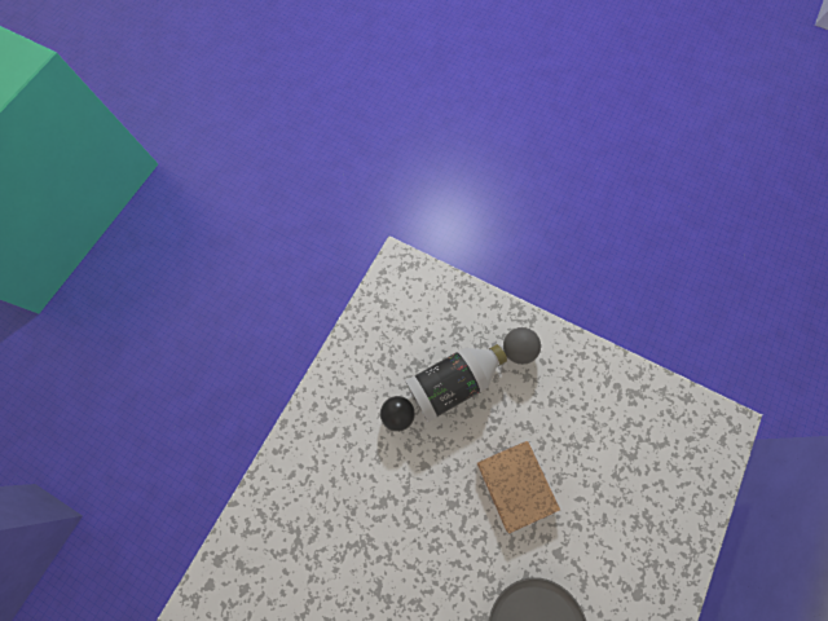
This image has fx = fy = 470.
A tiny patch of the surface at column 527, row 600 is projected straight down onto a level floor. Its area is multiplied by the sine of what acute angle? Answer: Around 90 degrees
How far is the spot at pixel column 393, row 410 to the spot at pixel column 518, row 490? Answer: Around 20.5 centimetres
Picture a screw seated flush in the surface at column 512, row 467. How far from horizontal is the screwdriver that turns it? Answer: Around 90 degrees
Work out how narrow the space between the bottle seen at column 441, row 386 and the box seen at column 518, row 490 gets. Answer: Around 8.3 centimetres
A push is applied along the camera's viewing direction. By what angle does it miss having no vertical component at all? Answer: Around 73 degrees
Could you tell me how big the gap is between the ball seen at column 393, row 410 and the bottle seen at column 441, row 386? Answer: Around 0.7 centimetres
